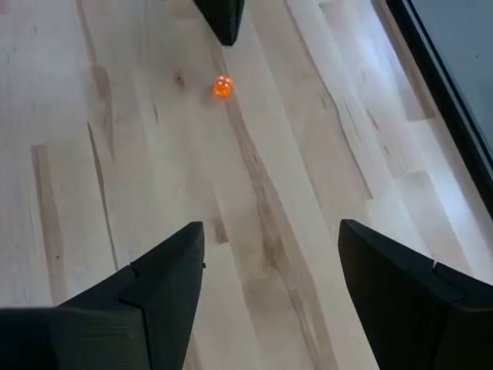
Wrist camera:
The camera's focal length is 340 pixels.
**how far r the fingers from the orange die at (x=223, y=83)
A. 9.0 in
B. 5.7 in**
A

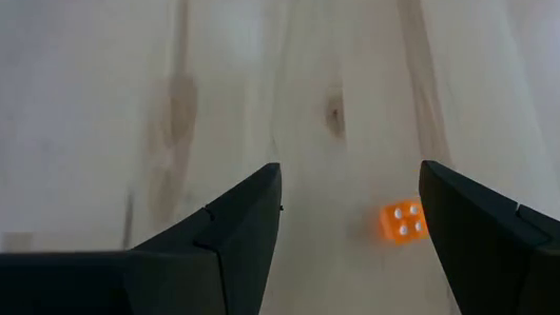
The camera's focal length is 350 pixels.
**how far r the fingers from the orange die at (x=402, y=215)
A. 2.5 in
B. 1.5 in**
B

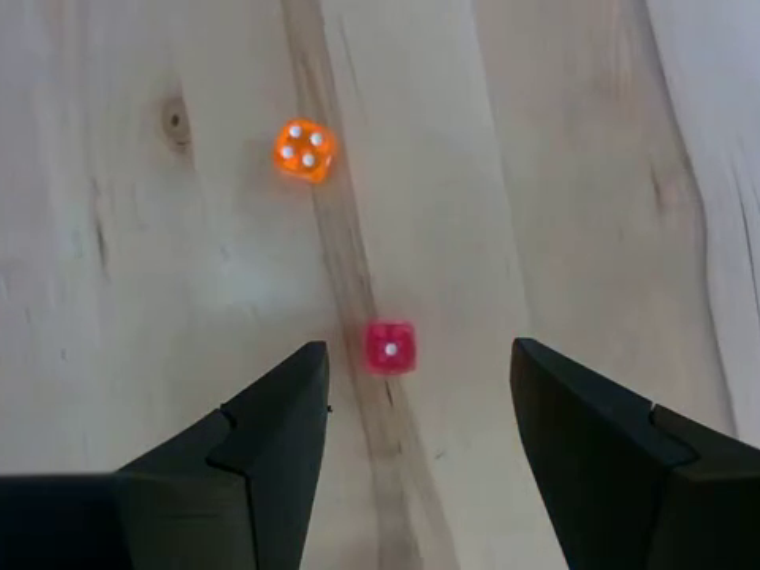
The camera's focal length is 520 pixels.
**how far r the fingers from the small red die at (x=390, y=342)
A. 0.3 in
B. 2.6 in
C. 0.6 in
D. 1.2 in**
D

